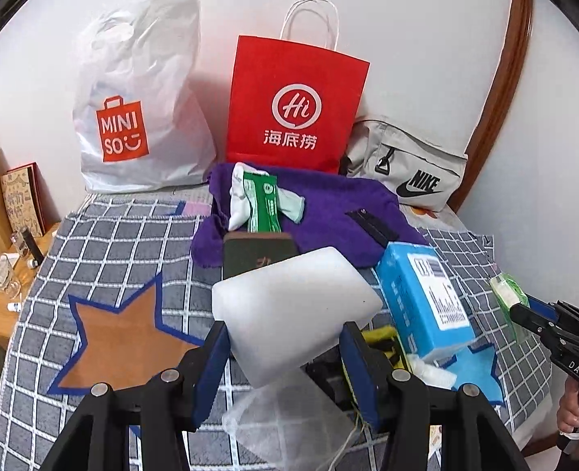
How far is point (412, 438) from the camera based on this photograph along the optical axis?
0.041m

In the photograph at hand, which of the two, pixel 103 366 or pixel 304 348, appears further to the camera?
pixel 103 366

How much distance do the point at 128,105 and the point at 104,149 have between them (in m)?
0.088

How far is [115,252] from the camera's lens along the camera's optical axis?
0.278 meters

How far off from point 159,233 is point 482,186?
0.873 metres

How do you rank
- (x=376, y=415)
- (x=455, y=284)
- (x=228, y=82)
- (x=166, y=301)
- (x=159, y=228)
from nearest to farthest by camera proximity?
(x=376, y=415) < (x=166, y=301) < (x=159, y=228) < (x=455, y=284) < (x=228, y=82)

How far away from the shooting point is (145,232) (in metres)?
0.316

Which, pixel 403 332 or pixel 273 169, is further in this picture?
pixel 273 169

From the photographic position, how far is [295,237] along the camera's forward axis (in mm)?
363

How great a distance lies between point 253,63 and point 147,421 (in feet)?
1.435

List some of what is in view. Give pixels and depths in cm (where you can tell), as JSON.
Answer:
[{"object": "green packet", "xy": [262, 204], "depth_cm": 34.9}, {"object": "blue tissue box", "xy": [423, 298], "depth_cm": 25.5}, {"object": "white mesh bag", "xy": [289, 425]}, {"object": "white foam block", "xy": [293, 306], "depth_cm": 11.1}, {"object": "checked bedspread", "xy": [126, 241], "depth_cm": 29.4}, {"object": "white Miniso bag", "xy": [138, 102], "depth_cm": 25.9}]

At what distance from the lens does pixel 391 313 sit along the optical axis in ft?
0.983

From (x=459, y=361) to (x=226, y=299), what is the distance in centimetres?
33.3

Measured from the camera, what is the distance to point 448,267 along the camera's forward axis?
388 millimetres

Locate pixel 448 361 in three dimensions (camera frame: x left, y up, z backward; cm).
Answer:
(-21.6, -16.1, -25.5)

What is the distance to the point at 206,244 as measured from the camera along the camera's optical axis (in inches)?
10.99

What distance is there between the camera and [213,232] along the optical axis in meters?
0.291

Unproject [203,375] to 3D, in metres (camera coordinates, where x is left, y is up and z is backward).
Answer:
(0.029, -0.046, -0.070)
